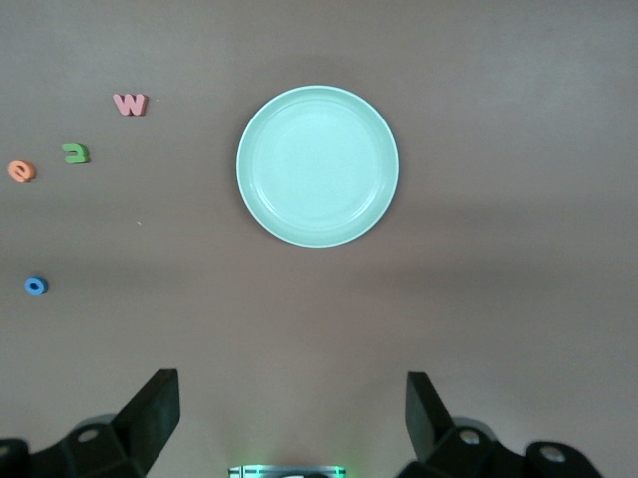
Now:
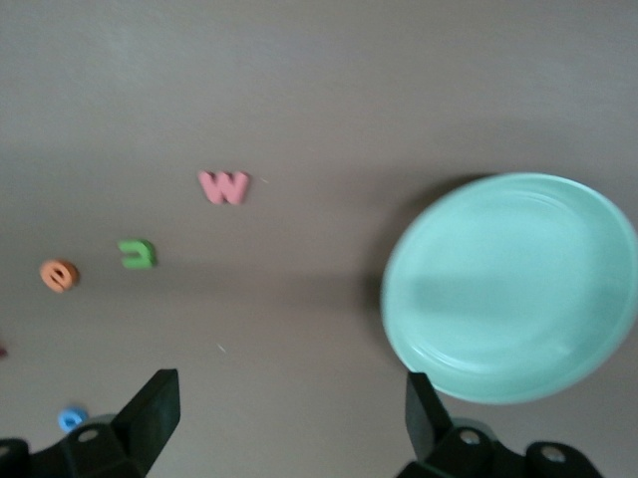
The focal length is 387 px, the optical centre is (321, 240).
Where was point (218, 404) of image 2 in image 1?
[139, 266]
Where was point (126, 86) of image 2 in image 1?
[60, 36]
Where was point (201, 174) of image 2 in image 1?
[115, 96]
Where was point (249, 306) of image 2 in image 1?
[154, 189]
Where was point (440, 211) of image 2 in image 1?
[265, 113]
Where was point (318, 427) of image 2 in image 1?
[211, 281]
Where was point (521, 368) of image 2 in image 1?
[339, 226]
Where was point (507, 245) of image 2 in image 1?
[317, 138]
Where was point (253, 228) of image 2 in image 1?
[152, 133]
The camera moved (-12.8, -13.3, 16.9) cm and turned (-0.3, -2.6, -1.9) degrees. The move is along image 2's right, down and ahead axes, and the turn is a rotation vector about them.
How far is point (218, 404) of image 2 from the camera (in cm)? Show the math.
Same point in image 1: (139, 266)
Lens distortion: small
With the camera's turn undone = (139, 266) rotated by (0.3, 2.6, 1.9) degrees = (159, 258)
Parallax in y = 258 − 404 = -146 px
Pixels from centre = 258 − 240 = 18 px
Depth = (focal length × move down − pixels from centre × move ahead) ÷ parallax = (387 × (-13.3) − 18 × 16.9) ÷ (-146) = (-5147.1 − 304.2) ÷ (-146) = -5451.3 ÷ (-146) = 37.3 cm
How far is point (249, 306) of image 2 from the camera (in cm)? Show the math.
Same point in image 1: (154, 189)
Lens distortion: small
With the camera's turn undone = (154, 189) rotated by (0.3, 2.6, 1.9) degrees = (176, 183)
Parallax in y = 183 − 306 = -123 px
Pixels from centre = 183 − 240 = -57 px
Depth = (focal length × move down − pixels from centre × move ahead) ÷ parallax = (387 × (-13.3) − (-57) × 16.9) ÷ (-123) = (-5147.1 − (-963.3)) ÷ (-123) = -4183.8 ÷ (-123) = 34.0 cm
